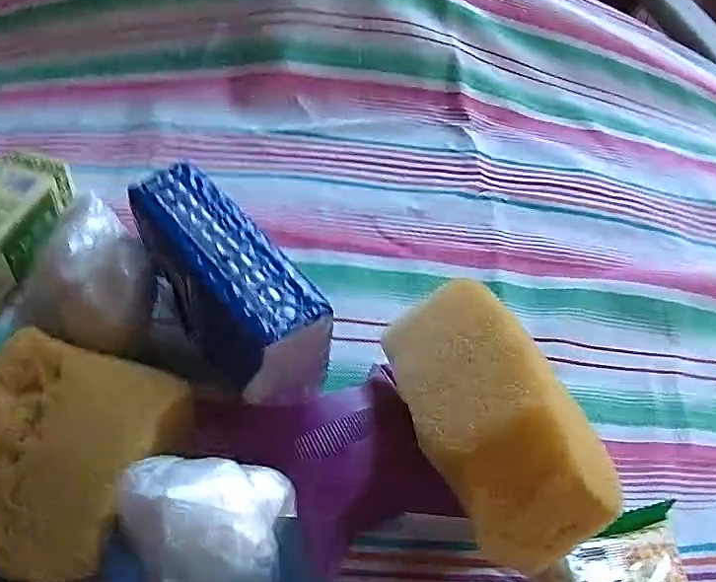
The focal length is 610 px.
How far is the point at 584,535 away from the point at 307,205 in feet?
0.54

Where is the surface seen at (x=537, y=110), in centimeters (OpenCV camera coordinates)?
(10.0, -9.7, 31.0)

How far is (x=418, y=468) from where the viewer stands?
0.15 metres

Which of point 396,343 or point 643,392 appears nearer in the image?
point 396,343

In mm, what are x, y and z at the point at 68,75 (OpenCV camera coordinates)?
(-150, -124, 292)

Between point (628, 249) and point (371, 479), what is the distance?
178mm

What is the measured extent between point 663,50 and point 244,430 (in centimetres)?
38.4

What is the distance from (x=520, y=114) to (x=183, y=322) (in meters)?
0.22

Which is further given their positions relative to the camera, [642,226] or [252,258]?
[642,226]

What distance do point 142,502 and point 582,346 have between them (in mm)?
174

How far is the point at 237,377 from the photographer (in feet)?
0.53

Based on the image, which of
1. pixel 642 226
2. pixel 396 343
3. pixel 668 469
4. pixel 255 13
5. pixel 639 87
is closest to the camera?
pixel 396 343

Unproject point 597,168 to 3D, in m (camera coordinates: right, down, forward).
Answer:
(0.124, -0.064, 0.289)

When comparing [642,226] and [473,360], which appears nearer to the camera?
[473,360]

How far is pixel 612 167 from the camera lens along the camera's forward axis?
29.2 centimetres

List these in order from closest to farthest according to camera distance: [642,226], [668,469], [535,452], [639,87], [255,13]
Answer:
[535,452] < [668,469] < [642,226] < [255,13] < [639,87]

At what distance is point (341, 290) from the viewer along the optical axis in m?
0.22

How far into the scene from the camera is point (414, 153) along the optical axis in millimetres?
275

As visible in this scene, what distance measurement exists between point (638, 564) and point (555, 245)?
13.9 cm

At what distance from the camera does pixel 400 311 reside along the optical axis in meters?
0.22

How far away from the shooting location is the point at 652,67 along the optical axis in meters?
0.35

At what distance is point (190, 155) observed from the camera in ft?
0.85

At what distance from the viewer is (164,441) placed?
144 millimetres
